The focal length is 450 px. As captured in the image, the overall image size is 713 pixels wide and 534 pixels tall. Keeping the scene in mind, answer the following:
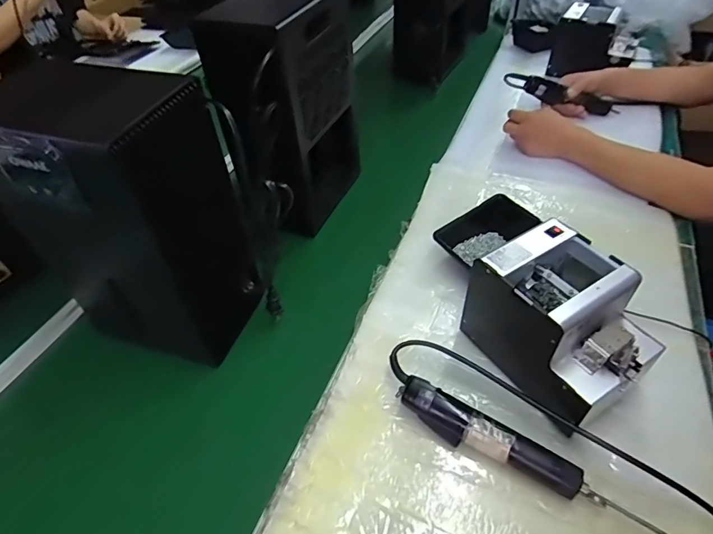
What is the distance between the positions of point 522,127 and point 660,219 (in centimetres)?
28.6

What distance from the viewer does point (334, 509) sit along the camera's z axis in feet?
1.504

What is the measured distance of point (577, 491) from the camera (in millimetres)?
443

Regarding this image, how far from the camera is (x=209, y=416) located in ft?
2.558

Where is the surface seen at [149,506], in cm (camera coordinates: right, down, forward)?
(-32.4, 37.6, 70.0)

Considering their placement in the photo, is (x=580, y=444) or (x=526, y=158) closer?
(x=580, y=444)

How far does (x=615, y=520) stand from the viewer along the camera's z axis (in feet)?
1.421

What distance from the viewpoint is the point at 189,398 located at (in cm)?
77.6

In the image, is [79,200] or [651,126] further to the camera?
[651,126]

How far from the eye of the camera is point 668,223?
738 millimetres

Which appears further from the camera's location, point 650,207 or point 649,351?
point 650,207

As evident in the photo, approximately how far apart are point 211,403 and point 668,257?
30.65 inches

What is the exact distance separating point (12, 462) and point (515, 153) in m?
0.969

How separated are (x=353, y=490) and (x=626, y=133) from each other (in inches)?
38.88

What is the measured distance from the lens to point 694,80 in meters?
0.949

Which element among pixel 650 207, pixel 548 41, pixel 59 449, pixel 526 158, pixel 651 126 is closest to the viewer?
pixel 59 449

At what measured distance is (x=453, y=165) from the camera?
34.01 inches

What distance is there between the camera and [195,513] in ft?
2.367

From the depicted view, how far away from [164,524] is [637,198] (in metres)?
0.945

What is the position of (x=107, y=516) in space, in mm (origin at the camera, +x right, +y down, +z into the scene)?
(-374, 375, 669)

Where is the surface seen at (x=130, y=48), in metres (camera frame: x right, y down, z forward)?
(-0.734, -0.710, 1.452)

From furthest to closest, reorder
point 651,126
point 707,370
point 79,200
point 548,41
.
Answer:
point 548,41 → point 651,126 → point 707,370 → point 79,200

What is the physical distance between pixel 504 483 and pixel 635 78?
90.9cm
